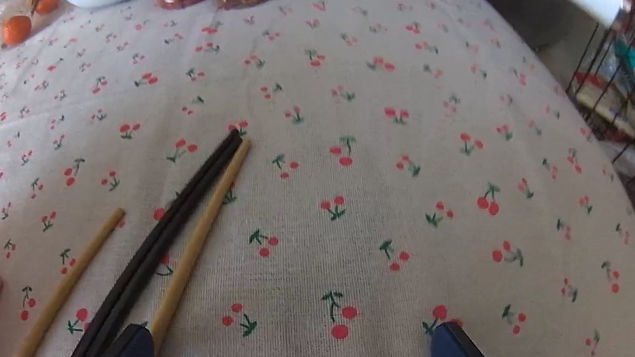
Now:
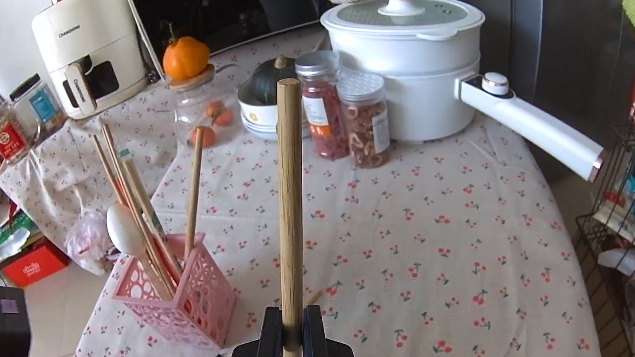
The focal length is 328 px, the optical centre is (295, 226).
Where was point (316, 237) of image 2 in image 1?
[140, 115]
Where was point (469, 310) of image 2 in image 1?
[477, 229]
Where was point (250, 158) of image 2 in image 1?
[66, 35]
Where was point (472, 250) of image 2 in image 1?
[448, 113]
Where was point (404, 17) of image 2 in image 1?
out of view
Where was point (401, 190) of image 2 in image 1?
[297, 27]
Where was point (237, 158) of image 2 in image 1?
[50, 41]
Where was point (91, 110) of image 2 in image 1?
out of view
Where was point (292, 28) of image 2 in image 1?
out of view
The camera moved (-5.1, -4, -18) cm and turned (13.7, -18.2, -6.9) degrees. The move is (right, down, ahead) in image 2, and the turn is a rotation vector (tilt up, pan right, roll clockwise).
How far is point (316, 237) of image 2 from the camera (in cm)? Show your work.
In image 1: (140, 115)
Lens distortion: too large to triangulate
Estimated depth ≈ 37.9 cm
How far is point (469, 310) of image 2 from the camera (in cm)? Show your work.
In image 1: (477, 229)
Lens distortion: too large to triangulate
Estimated depth ≈ 27.5 cm
